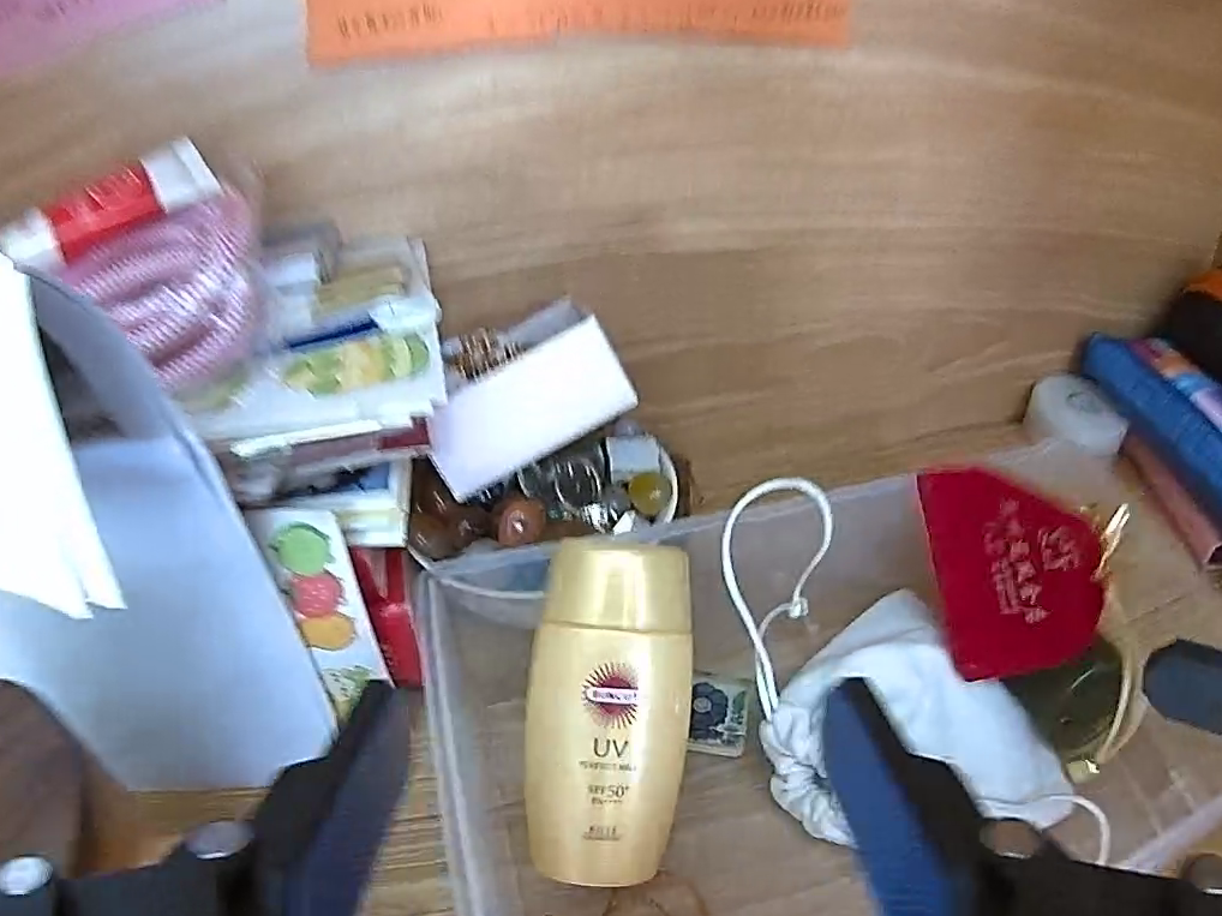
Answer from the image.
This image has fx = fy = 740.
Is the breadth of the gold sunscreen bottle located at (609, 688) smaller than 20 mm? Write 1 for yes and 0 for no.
0
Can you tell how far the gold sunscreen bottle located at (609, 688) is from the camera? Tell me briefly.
That's 205 mm.
